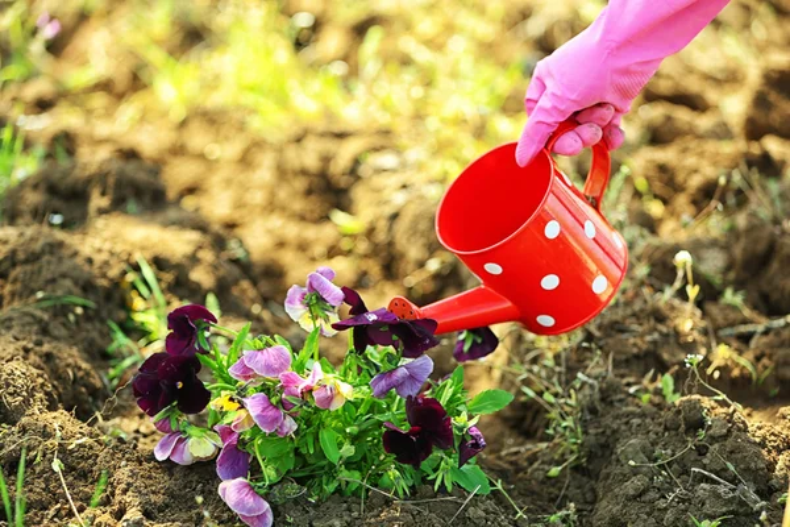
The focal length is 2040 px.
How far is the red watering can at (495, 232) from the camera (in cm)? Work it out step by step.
Endpoints: (389, 301), (611, 301)
Real size ≈ 17.1 cm
Apparent size = 611 − 389 = 222 px
Depth = focal length × real size ÷ apparent size = 2040 × 17.1 ÷ 222 = 157.1 cm
